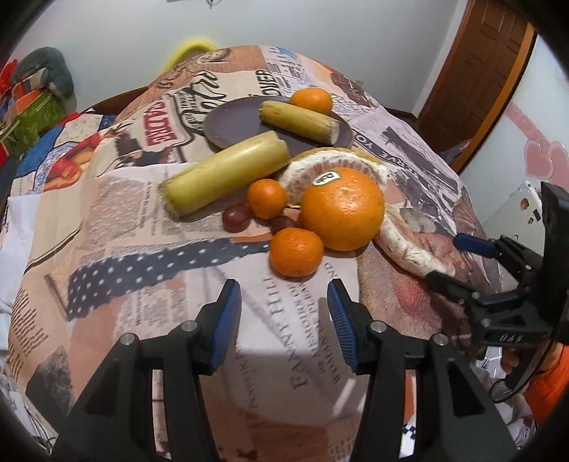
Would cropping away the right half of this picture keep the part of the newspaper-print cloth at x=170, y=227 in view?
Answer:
Yes.
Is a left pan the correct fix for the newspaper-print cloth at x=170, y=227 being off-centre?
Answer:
Yes.
